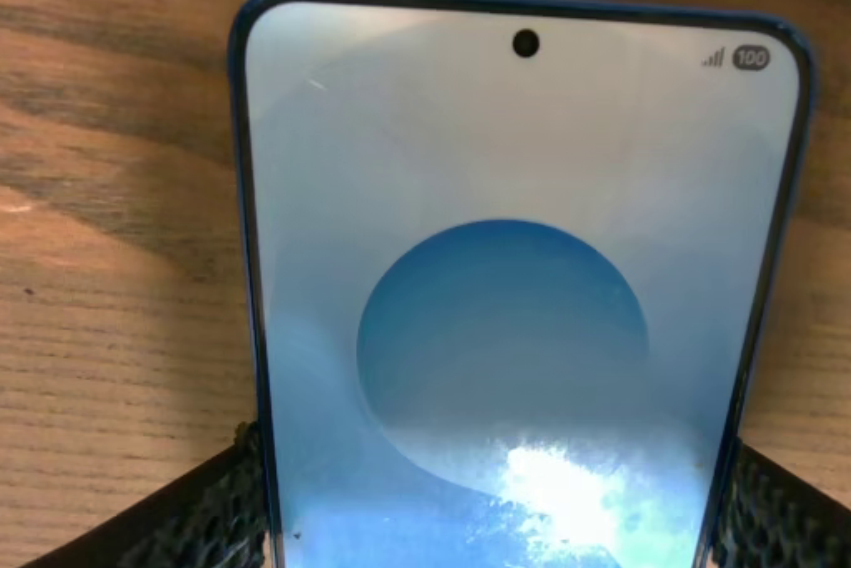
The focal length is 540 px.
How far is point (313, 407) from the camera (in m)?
0.085
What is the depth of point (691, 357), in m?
0.085
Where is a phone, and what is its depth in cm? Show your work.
Pixel: (520, 155)
Edge pixels: (248, 284), (768, 284)
Span in pixels = 768 - 248 = 520 px
Real span ≈ 7.8 cm
Distance = focal length × real span / span in pixels = 540 × 7.8 / 520 = 8.1 cm
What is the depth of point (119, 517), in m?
0.067
